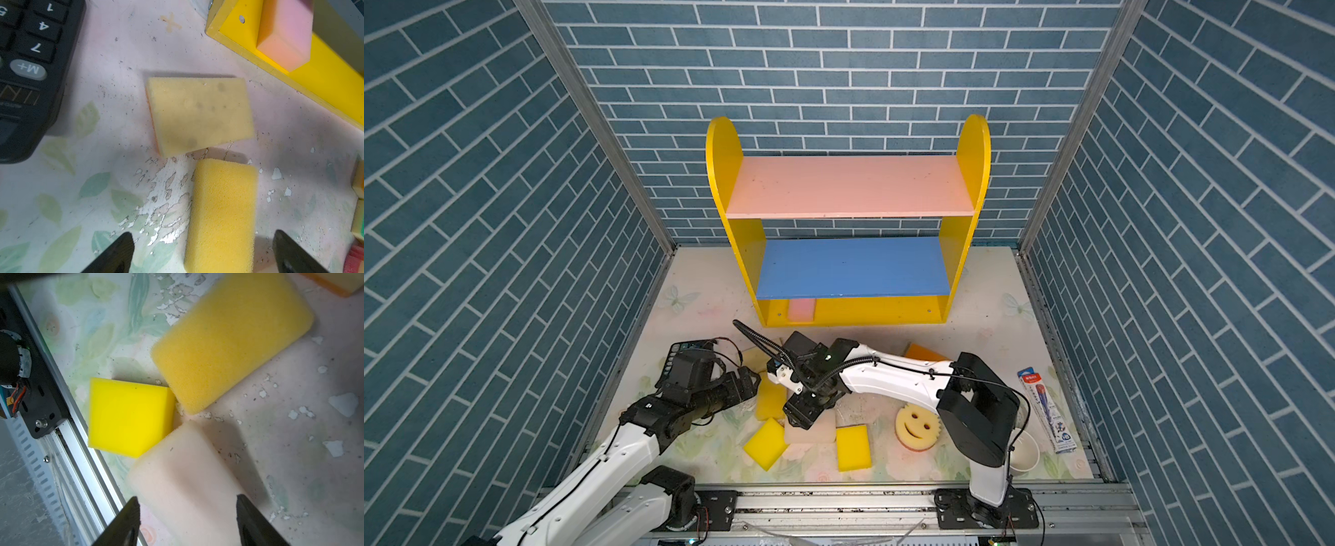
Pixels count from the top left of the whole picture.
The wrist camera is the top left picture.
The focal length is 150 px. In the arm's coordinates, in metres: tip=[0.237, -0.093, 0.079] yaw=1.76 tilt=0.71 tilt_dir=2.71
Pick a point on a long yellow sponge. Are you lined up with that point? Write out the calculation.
Long yellow sponge: pixel (222, 213)
Spot straight below the gripper: (168, 208)
Gap right in the image ≈ 0.048 m
Gap up in the image ≈ -0.004 m
Image right, in the arm's axes = (cos(yaw), sin(yaw)) = (cos(1.76), sin(1.76)) = (-0.188, 0.982)
Image up, in the arm's axes = (-sin(yaw), cos(yaw)) = (-0.982, -0.188)
Move = gap right × image right + gap up × image up = 0.048 × (-0.188, 0.982) + (-0.004) × (-0.982, -0.188) = (-0.005, 0.048) m
Target = tip + move = (0.237, -0.093) + (-0.005, 0.048) = (0.232, -0.045) m
Length of the move = √((-0.005)² + 0.048²) = 0.048 m
Lined up (within 0.02 m)? 0.048 ≥ 0.02, so no
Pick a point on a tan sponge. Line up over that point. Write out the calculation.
Tan sponge: pixel (199, 113)
Spot straight below the gripper: (168, 208)
Gap right in the image ≈ 0.024 m
Gap up in the image ≈ 0.090 m
Image right, in the arm's axes = (cos(yaw), sin(yaw)) = (cos(1.76), sin(1.76)) = (-0.188, 0.982)
Image up, in the arm's axes = (-sin(yaw), cos(yaw)) = (-0.982, -0.188)
Move = gap right × image right + gap up × image up = 0.024 × (-0.188, 0.982) + 0.090 × (-0.982, -0.188) = (-0.093, 0.007) m
Target = tip + move = (0.237, -0.093) + (-0.093, 0.007) = (0.144, -0.086) m
Length of the move = √((-0.093)² + 0.007²) = 0.093 m
Already lined up (within 0.02 m)? 0.093 ≥ 0.02, so no
